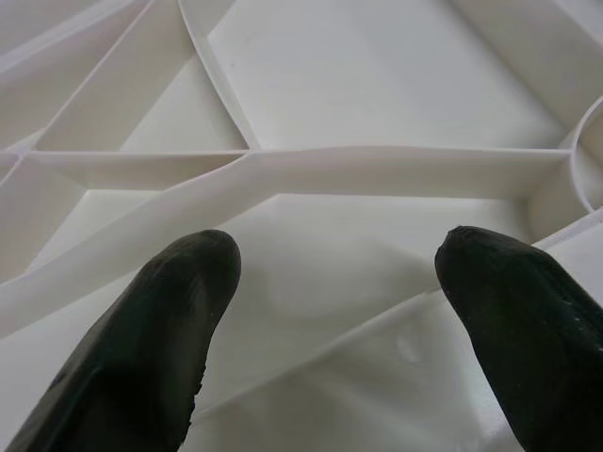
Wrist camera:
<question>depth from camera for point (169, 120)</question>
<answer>About 186 millimeters.</answer>
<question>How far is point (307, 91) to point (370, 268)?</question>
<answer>About 90 millimeters.</answer>
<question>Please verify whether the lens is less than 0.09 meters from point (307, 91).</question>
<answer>No.</answer>
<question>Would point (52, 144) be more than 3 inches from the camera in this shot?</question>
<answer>Yes.</answer>
